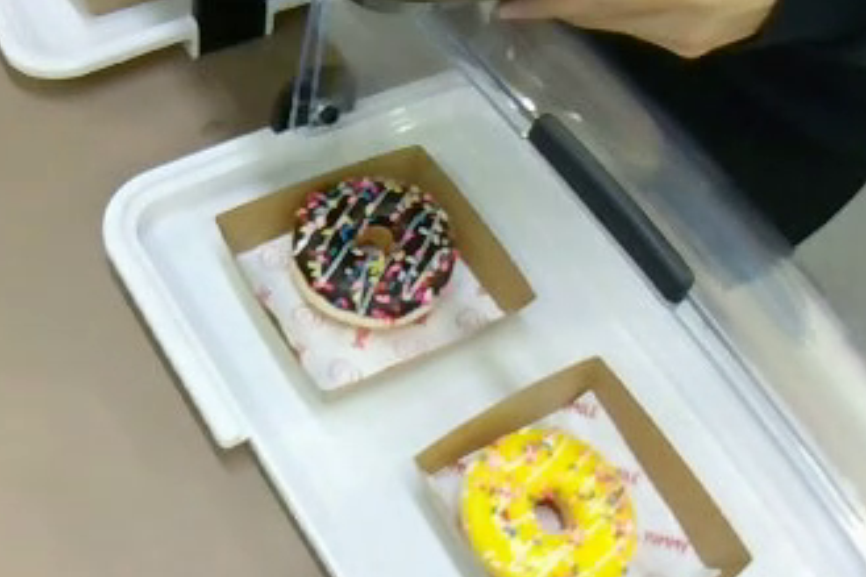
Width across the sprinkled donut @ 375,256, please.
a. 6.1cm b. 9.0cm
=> b
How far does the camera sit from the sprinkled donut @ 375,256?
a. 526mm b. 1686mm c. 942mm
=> a
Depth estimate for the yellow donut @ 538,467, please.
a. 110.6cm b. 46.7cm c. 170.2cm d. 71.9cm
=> b
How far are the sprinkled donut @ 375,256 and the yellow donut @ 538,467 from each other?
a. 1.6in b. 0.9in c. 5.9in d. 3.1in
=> c
